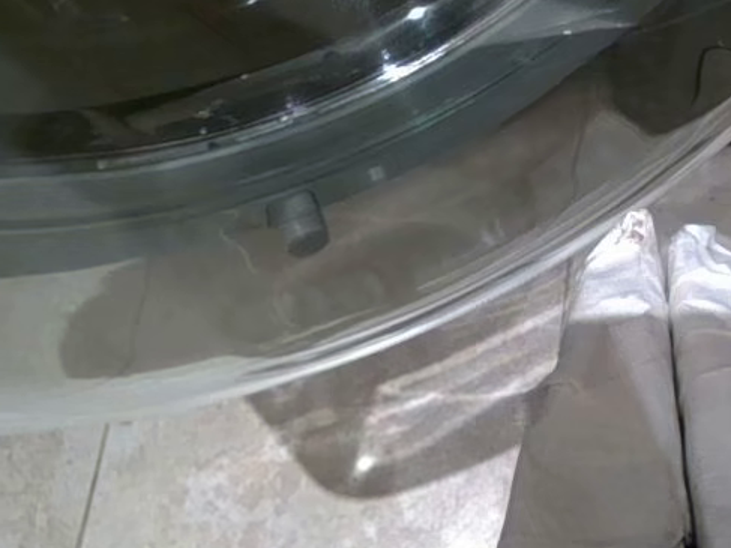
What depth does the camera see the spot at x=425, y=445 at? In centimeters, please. 77.1cm
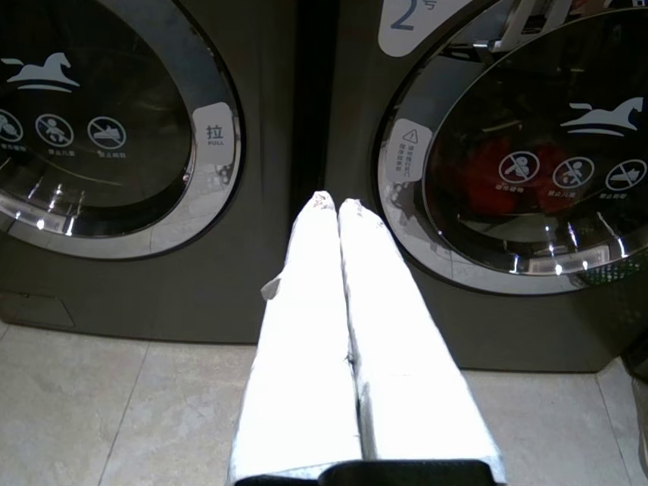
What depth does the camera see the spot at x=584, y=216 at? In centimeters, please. 80.3cm
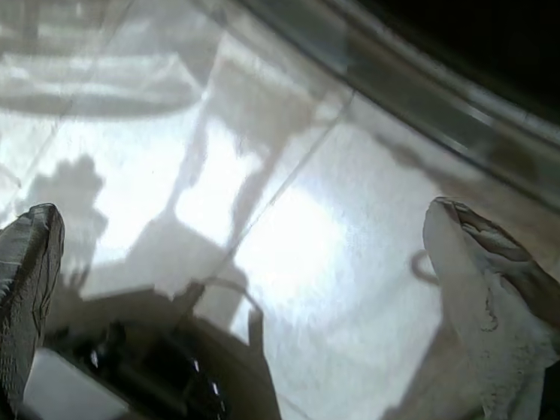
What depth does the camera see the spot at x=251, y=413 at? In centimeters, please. 74.7cm
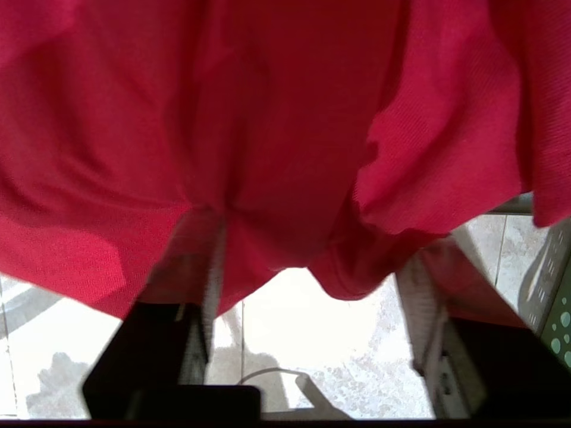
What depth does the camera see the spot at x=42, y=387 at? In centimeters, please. 55.3cm
